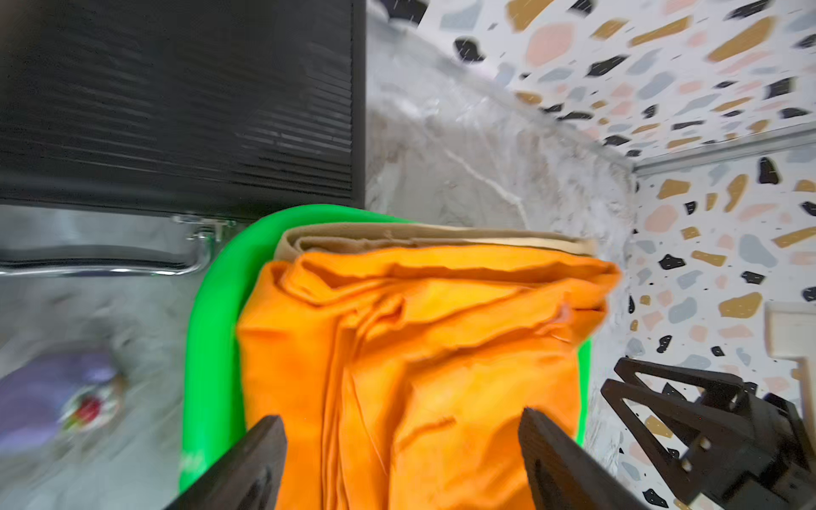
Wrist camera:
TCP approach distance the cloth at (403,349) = 0.06 m
